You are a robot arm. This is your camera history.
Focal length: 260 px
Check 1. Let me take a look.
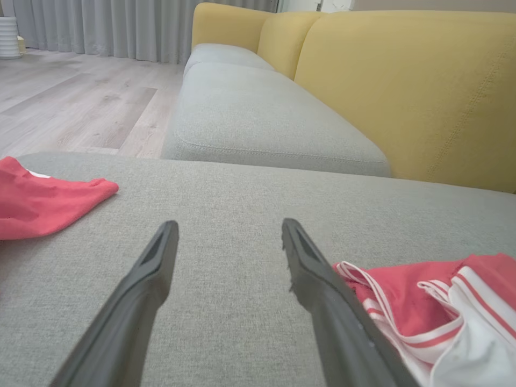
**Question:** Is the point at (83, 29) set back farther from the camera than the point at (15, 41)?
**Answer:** yes

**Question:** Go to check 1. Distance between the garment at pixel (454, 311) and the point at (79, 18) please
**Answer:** 414.0 cm

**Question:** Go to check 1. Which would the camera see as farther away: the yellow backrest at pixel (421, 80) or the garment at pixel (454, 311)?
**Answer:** the yellow backrest

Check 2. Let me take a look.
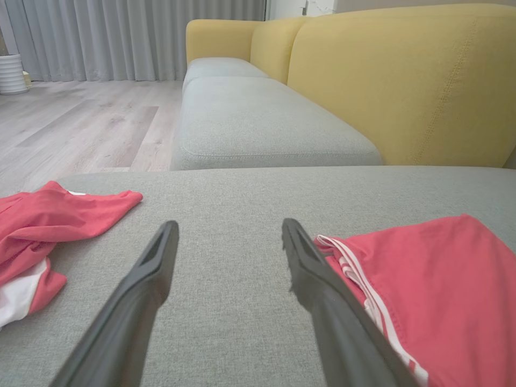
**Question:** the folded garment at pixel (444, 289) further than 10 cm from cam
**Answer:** yes

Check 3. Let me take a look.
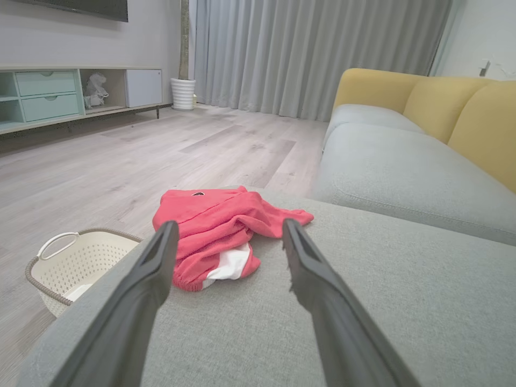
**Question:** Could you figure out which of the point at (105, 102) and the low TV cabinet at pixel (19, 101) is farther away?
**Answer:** the point at (105, 102)

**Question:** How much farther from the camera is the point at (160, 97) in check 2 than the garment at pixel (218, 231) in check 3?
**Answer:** 228.7 cm

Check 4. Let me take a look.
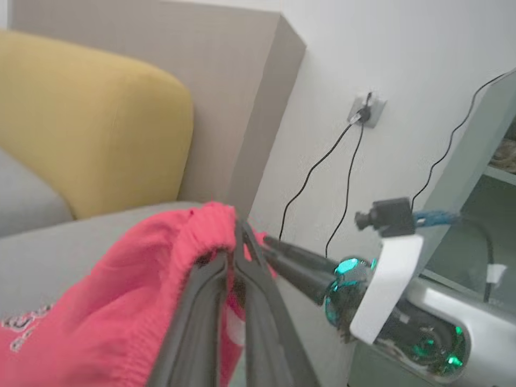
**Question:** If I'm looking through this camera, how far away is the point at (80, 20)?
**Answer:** 97.5 cm

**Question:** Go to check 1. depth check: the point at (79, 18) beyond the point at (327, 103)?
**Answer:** yes

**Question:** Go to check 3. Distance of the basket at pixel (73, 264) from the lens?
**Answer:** 67.2 cm

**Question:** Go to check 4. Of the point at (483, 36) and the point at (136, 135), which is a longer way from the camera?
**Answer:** the point at (483, 36)

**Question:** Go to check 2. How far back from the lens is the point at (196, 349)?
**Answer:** 19.9 cm

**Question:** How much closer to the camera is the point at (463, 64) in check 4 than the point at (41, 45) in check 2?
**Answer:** 216.7 cm

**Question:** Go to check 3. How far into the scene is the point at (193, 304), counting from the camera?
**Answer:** 26.7 cm

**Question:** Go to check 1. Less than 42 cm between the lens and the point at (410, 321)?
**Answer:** yes

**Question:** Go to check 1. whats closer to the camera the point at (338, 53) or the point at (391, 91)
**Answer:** the point at (391, 91)

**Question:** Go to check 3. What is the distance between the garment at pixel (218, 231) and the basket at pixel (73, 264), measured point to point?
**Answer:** 61.9 cm

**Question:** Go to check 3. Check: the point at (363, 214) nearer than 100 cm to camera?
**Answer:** yes

